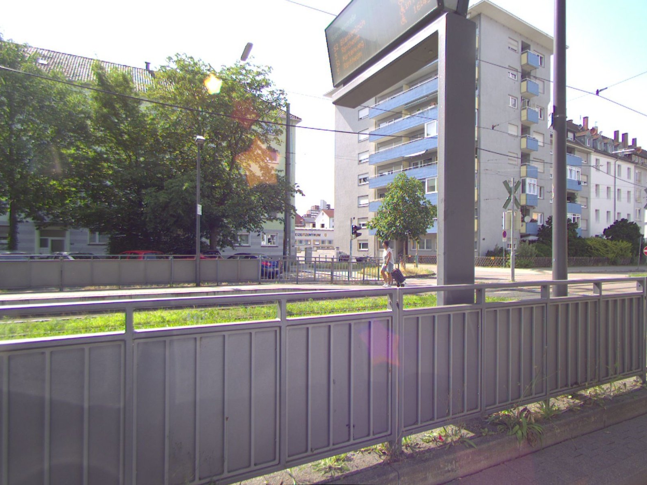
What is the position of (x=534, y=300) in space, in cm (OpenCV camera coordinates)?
(155, 41, 289)

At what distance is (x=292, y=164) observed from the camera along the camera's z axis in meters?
42.0

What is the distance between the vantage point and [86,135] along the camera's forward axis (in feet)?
69.4

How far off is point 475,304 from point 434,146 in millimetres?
8135

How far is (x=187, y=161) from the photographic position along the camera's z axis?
75.0 ft

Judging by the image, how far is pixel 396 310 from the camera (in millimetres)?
9156

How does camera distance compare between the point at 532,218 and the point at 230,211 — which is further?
the point at 532,218

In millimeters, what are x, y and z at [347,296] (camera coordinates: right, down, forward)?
(713, 1497, 11431)

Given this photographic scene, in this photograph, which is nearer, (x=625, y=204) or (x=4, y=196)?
(x=4, y=196)

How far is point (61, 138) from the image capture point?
21.0 m

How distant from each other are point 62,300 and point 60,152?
18.1 m

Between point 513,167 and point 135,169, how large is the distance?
34245 mm

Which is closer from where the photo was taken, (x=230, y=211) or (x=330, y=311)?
(x=330, y=311)

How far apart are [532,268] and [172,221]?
2485cm

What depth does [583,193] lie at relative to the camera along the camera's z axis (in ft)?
164

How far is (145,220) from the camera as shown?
21.0 meters

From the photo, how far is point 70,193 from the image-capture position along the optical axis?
920 inches

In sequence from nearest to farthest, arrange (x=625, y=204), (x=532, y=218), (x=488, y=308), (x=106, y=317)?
(x=106, y=317), (x=488, y=308), (x=532, y=218), (x=625, y=204)

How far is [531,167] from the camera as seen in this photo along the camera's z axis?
3966 centimetres

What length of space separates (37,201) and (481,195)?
33.7 m

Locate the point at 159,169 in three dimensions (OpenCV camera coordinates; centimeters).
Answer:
(-898, -384, 2206)

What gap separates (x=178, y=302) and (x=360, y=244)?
42044 millimetres

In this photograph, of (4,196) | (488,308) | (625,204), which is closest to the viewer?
(488,308)
